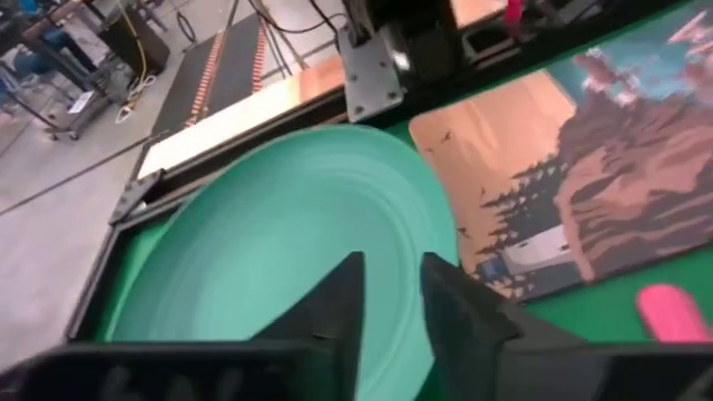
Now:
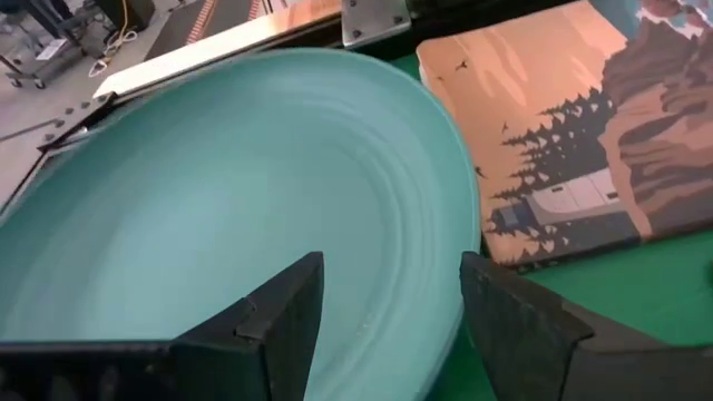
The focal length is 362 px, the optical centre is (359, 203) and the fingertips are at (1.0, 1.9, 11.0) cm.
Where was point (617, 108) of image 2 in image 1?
[569, 171]
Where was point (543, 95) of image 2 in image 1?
[511, 161]
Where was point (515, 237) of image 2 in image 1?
[493, 286]
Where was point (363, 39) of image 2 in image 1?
[365, 115]
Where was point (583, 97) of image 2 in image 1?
[542, 162]
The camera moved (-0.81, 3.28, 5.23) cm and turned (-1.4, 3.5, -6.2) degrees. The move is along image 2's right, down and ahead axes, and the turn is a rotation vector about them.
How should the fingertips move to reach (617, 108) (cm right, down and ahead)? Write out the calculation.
In image 1: (569, 171)
Lens distortion: small
Corrected for the turn = (569, 171) rotated by (1.4, -3.5, 6.2) degrees = (543, 184)
Shift in y = 184 - 108 = 76 px
Pixels from centre = 184 - 203 = -19 px
Depth = (focal length * move down - pixels from centre * move ahead) / shift = (362 * 3.28 - (-19) * 5.23) / 76 = (1187.36 - (-99.37)) / 76 = 1286.73 / 76 = 16.9 cm
Right of the camera: about 12.2 cm
Down from the camera: about -4.5 cm
From the fingertips = (right, down, depth) - fingertips = (12.2, -4.5, 16.9) - (1.0, 1.9, 11.0) = (11.2, -6.4, 5.9) cm
Is that point where the fingertips would close? no
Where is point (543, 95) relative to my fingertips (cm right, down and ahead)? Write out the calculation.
In image 1: (511, 161)
Lens distortion: small
Corrected for the turn = (511, 161) rotated by (1.4, -3.5, 6.2) degrees = (490, 168)
Shift in y = 168 - 95 = 73 px
Pixels from centre = 168 - 203 = -35 px
Depth = (focal length * move down - pixels from centre * move ahead) / shift = (362 * 3.28 - (-35) * 5.23) / 73 = (1187.36 - (-183.05)) / 73 = 1370.41 / 73 = 18.8 cm
Right of the camera = (x - centre x) * depth / focal length = (543 - 359) * 18.8 / 362 = 9.6 cm
Down from the camera = (y - centre y) * depth / focal length = (95 - 203) * 18.8 / 362 = -5.6 cm
From the fingertips = (right, down, depth) - fingertips = (9.6, -5.6, 18.8) - (1.0, 1.9, 11.0) = (8.6, -7.5, 7.8) cm
Is that point where the fingertips would close? no
